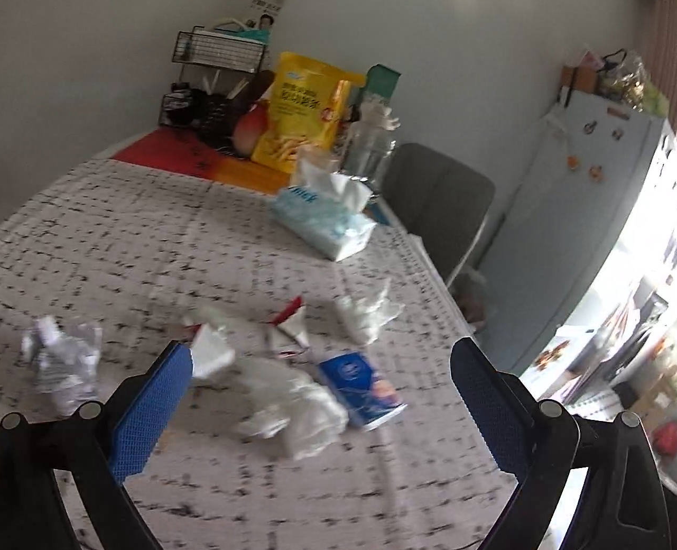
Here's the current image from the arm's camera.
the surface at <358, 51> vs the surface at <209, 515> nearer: The surface at <209, 515>.
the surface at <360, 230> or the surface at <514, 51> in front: The surface at <360, 230>.
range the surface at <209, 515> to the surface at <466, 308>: 1300 millimetres.
